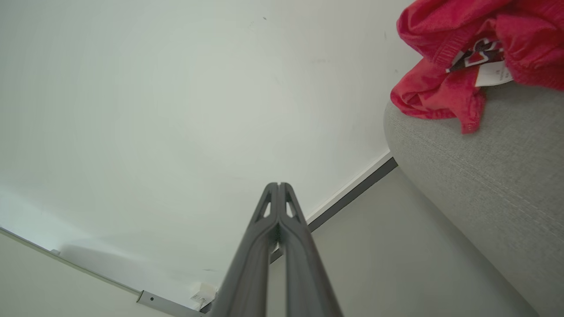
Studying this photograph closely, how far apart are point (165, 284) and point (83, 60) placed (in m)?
0.94

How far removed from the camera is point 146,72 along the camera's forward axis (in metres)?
0.55

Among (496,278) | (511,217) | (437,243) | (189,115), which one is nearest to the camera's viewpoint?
(511,217)

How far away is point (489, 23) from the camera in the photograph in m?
0.16

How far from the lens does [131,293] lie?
2.625 feet

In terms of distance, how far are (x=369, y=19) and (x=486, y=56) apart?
40.5 centimetres

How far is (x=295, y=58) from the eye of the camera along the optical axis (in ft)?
1.78

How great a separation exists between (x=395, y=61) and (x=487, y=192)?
48.7 cm

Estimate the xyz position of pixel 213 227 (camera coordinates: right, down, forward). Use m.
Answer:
(-0.261, 0.195, 0.827)

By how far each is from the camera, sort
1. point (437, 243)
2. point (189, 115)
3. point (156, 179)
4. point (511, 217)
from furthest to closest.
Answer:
point (156, 179) → point (189, 115) → point (437, 243) → point (511, 217)

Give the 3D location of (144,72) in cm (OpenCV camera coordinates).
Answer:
(-35.4, -27.3, 54.9)

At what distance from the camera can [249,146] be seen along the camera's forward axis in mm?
663

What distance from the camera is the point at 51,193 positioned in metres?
0.73

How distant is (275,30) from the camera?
20.03 inches

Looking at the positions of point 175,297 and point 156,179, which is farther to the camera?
point 175,297

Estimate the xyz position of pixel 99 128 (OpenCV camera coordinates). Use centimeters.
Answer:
(-53.8, -14.4, 62.2)

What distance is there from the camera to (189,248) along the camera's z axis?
0.88m

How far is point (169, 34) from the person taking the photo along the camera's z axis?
19.98 inches

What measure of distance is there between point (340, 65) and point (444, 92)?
0.39m

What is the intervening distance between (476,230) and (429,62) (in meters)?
0.20

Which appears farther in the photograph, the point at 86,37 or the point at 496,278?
the point at 86,37

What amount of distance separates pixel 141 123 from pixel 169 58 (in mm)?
210

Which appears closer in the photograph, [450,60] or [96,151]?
[450,60]
